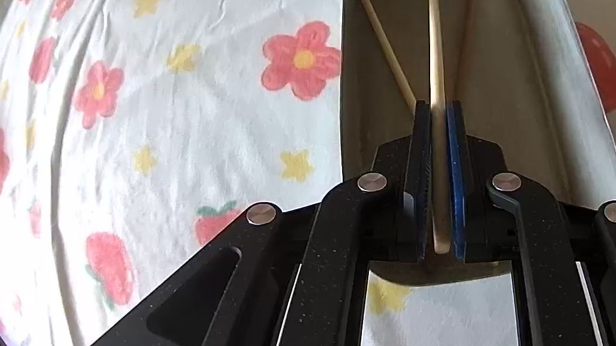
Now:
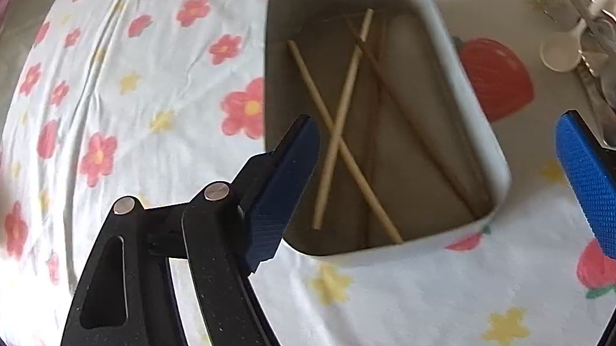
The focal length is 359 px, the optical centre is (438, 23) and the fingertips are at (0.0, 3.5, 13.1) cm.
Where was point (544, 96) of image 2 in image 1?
out of view
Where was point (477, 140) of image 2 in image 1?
[576, 142]
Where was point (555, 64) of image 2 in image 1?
out of view
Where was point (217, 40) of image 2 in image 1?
out of view
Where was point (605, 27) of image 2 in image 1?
out of view
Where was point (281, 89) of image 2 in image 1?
[350, 43]
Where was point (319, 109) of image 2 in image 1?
[396, 75]
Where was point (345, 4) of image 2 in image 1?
out of view
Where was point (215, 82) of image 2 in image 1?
[257, 18]
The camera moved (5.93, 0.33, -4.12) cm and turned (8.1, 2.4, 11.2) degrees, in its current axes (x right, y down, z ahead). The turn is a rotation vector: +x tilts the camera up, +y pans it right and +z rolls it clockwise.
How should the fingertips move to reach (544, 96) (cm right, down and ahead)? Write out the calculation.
Same point in image 1: out of view, so can't triangulate
Depth ~ 26.1 cm
Right of the camera ~ 8.0 cm
Down from the camera ~ 5.5 cm
From the fingertips = (right, down, depth) - fingertips = (8.0, 5.5, 26.1) - (0.0, 3.5, 13.1) = (8.0, 2.0, 13.0) cm
Would the fingertips close on that exact spot? no
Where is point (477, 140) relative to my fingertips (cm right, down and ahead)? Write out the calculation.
Same point in image 1: (576, 142)
Lens distortion: too large to triangulate
Depth ~ 21.8 cm
Right of the camera ~ 2.5 cm
Down from the camera ~ 7.4 cm
From the fingertips = (right, down, depth) - fingertips = (2.5, 7.4, 21.8) - (0.0, 3.5, 13.1) = (2.5, 3.9, 8.7) cm
Would the fingertips close on that exact spot? no
